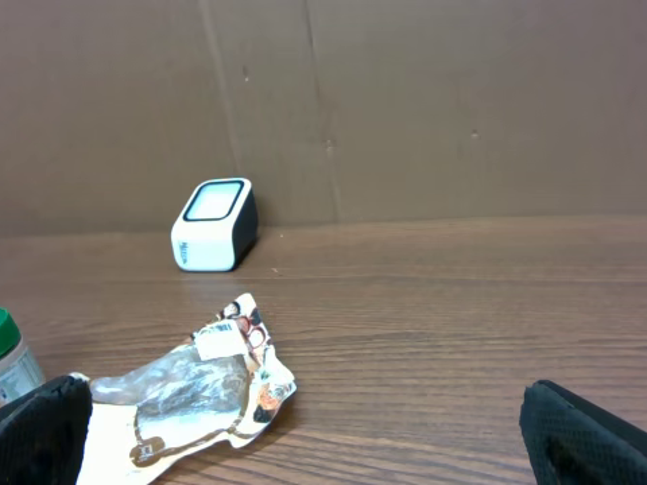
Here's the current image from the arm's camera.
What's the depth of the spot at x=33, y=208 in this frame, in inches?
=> 32.1 in.
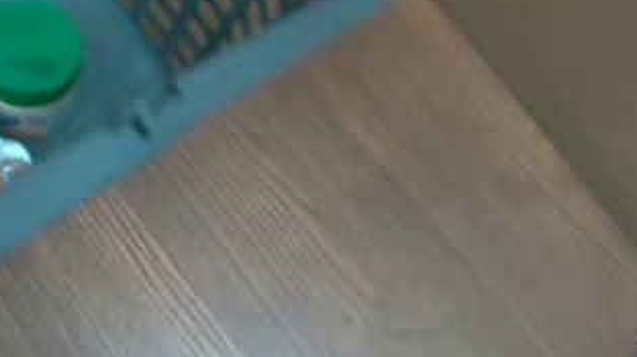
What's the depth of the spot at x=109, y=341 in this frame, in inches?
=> 18.0 in.
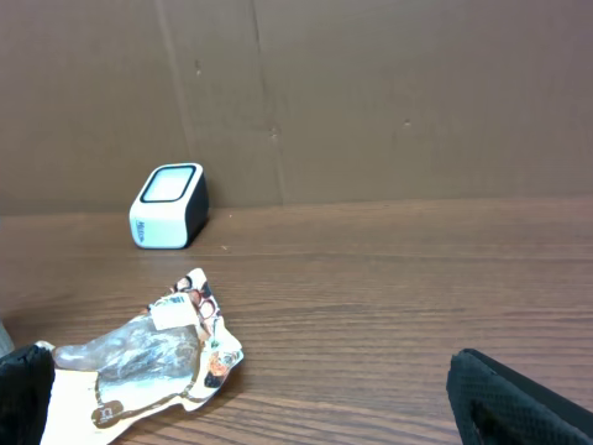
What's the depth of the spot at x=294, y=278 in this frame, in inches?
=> 18.1 in.
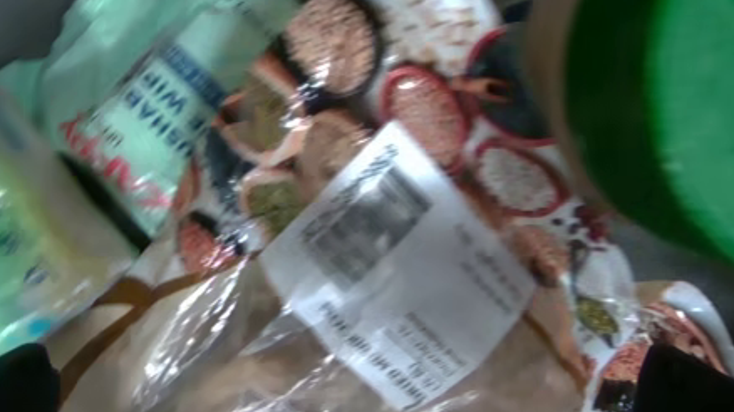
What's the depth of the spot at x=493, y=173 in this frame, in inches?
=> 4.2 in.
